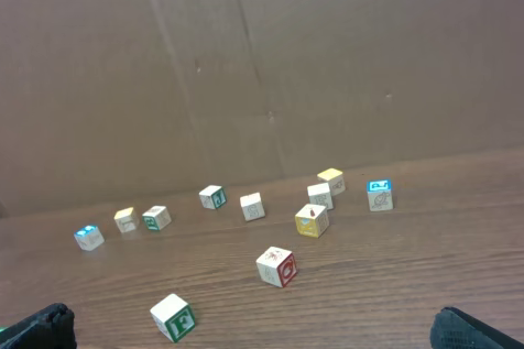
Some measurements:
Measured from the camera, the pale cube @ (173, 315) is 35cm away.
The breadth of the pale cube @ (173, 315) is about 4cm.
